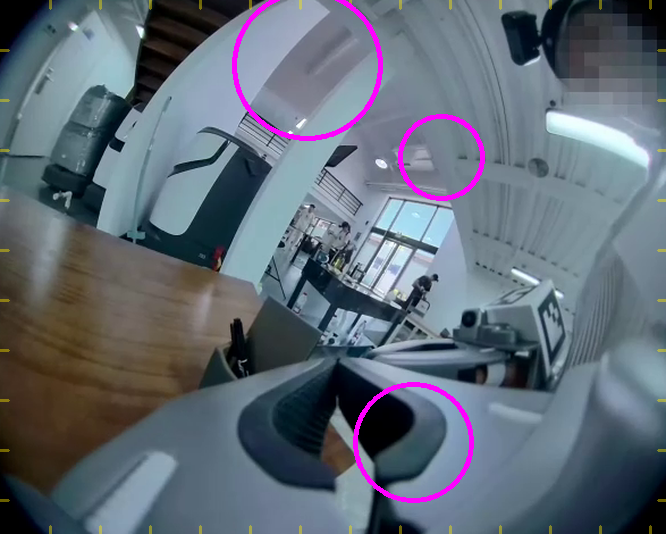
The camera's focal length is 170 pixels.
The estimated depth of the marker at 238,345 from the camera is 16.8 centimetres.
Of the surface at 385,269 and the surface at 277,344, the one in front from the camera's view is the surface at 277,344.
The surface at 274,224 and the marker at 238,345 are 82.0 centimetres apart.
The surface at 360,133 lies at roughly 584.0 centimetres from the camera.
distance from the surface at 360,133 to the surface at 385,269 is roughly 556.2 centimetres
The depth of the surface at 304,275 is 127.3 centimetres.
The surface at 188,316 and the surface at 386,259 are 679.7 centimetres apart.
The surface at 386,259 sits 661.8 centimetres from the camera.
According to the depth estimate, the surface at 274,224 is 89.1 centimetres from the camera.
